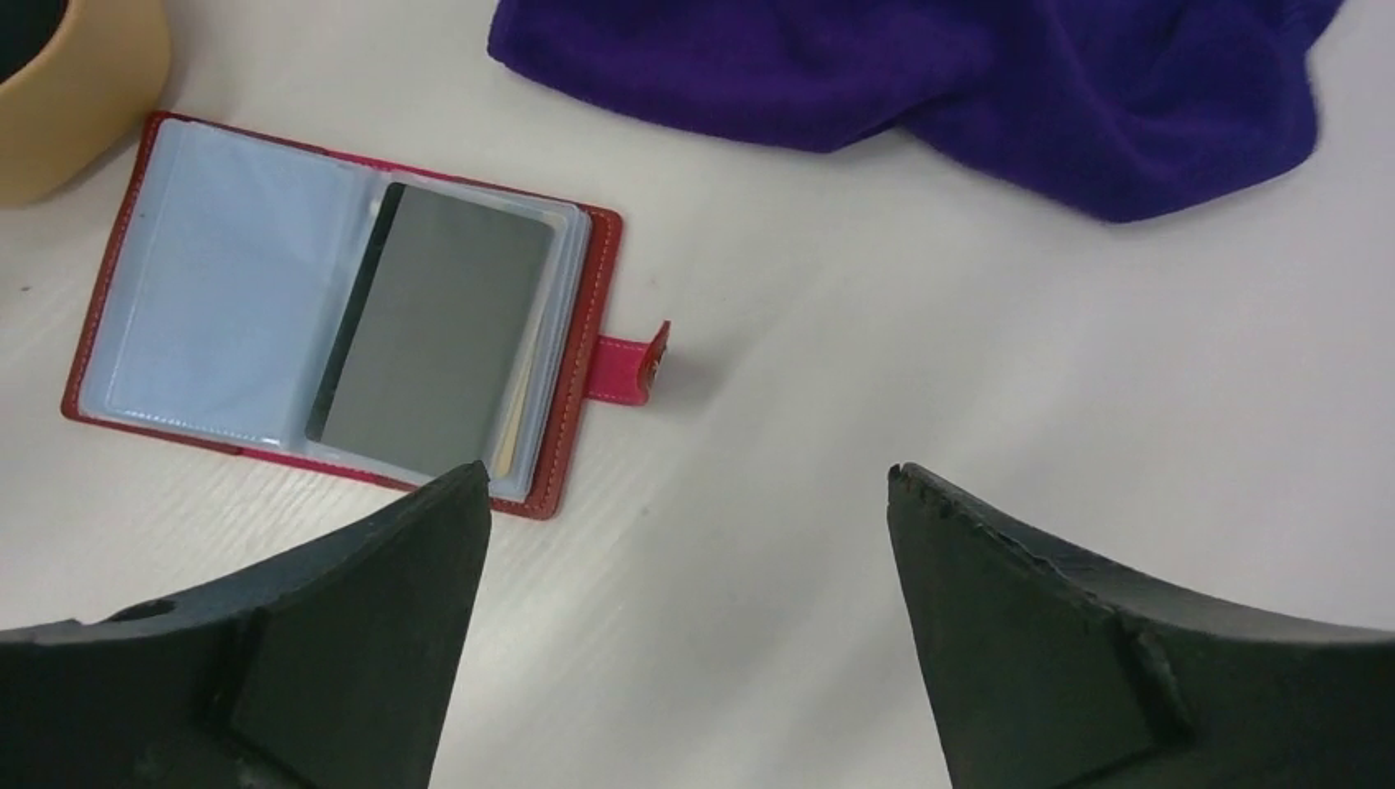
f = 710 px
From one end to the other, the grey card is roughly 8.7 centimetres.
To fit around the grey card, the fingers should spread 5.6 centimetres.
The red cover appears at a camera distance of 23.7 centimetres.
